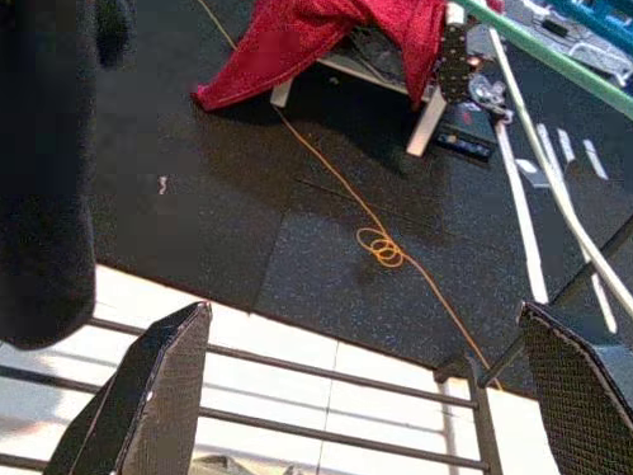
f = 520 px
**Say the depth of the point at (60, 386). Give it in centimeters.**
79

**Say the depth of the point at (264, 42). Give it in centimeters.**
131

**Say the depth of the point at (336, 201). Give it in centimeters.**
133

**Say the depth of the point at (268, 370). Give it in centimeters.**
93

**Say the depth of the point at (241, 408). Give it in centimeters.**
86

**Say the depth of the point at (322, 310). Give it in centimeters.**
105

